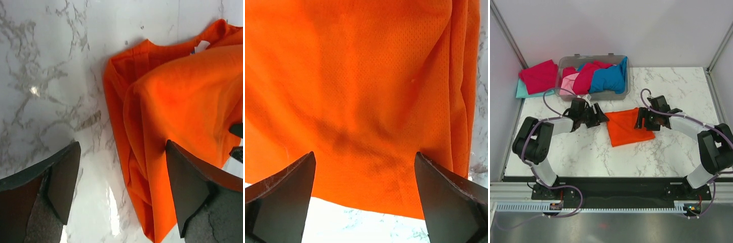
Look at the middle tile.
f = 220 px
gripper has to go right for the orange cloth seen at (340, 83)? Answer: no
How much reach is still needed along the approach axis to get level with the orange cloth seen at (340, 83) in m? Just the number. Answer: 0.037
